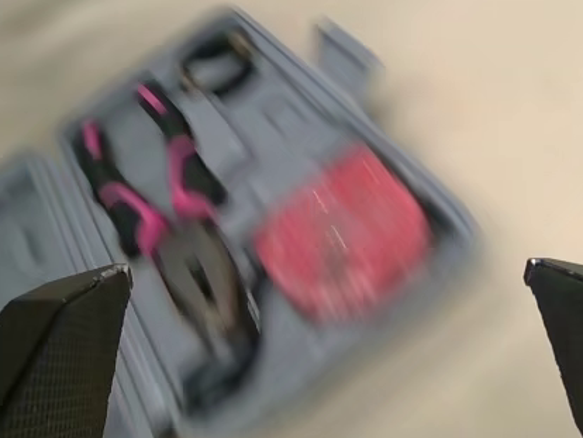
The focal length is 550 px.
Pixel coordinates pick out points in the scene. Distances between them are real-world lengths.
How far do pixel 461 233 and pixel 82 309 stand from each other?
0.459ft

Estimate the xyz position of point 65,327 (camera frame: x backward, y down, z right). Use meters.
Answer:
(-0.072, 0.014, -0.029)

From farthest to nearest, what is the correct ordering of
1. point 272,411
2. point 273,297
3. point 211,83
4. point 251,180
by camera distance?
point 211,83, point 251,180, point 273,297, point 272,411

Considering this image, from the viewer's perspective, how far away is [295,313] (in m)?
0.202

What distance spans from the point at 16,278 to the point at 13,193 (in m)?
0.058

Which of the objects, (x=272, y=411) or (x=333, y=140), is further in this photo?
(x=333, y=140)

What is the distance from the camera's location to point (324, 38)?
0.834ft

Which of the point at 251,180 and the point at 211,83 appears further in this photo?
the point at 211,83

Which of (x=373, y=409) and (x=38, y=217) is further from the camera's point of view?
(x=38, y=217)

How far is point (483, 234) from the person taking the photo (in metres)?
0.202

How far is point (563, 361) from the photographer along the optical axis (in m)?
0.092

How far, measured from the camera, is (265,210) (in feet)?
0.750

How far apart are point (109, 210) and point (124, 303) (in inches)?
6.46

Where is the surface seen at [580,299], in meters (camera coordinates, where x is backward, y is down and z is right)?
(-0.086, 0.012, 0.044)

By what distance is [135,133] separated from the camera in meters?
0.286

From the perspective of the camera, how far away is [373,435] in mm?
174

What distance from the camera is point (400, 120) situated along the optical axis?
0.241 meters

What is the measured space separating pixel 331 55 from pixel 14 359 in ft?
0.705

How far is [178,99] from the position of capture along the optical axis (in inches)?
11.38

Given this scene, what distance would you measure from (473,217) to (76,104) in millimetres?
238

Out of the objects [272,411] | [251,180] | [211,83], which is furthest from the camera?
[211,83]

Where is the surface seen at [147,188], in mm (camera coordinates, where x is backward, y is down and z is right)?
(-261, -15, -68)
